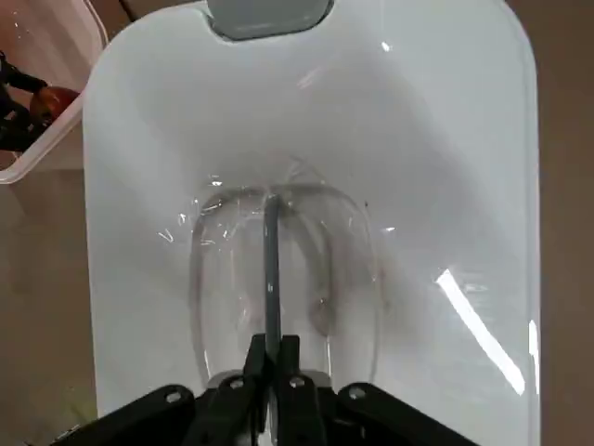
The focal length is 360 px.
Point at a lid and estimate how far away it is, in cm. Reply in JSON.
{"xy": [446, 187], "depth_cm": 16.7}
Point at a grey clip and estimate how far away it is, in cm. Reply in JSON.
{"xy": [268, 14], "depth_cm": 17.5}
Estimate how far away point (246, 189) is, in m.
0.195
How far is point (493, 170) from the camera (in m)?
0.159
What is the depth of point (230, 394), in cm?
10.3
